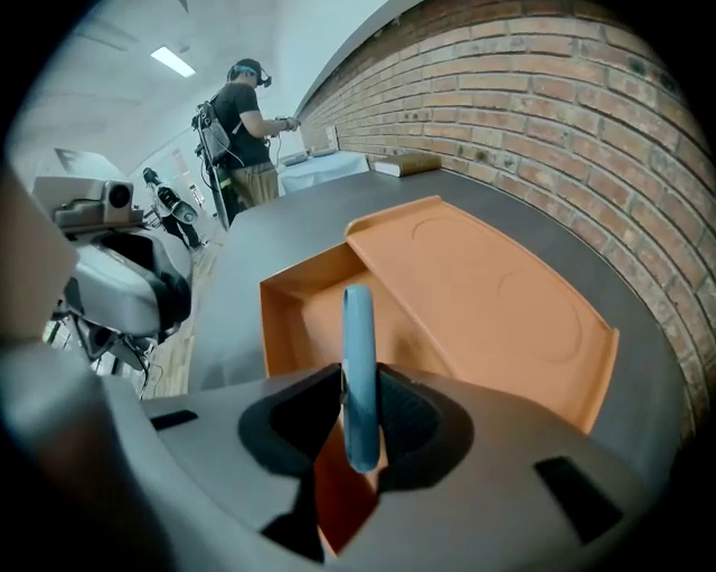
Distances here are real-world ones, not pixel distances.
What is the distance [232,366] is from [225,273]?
0.694ft

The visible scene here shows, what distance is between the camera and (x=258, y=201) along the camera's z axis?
3.492 feet

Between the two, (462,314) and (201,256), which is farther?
(201,256)

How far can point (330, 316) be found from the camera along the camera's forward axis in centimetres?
18.7

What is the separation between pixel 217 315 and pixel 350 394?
25.5 centimetres

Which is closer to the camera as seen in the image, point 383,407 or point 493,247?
point 383,407

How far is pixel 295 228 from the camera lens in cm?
35.9

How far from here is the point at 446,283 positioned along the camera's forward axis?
0.12 meters

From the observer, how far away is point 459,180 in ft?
1.51

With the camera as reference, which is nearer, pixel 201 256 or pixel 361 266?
pixel 361 266

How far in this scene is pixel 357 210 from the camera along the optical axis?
37.2 centimetres

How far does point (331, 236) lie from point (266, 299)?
0.619 ft

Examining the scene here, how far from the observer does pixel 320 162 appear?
107.7 cm

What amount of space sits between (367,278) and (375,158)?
109.2 centimetres

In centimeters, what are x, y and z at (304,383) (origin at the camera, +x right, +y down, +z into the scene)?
(-2.6, 4.8, 7.2)

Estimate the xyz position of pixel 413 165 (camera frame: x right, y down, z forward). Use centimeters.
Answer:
(19.5, -41.7, 50.9)

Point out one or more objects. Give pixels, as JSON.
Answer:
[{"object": "person", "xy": [250, 123]}]

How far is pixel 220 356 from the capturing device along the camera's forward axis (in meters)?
0.17
